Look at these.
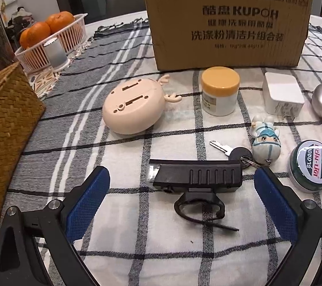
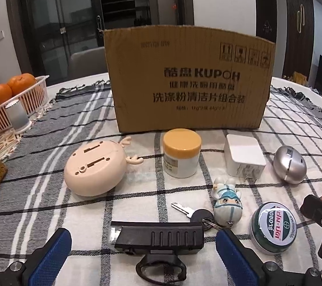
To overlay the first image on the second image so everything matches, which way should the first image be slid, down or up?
Down
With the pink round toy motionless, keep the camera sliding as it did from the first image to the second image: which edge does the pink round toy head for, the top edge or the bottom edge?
The bottom edge
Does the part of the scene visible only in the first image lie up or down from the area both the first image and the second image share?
Down
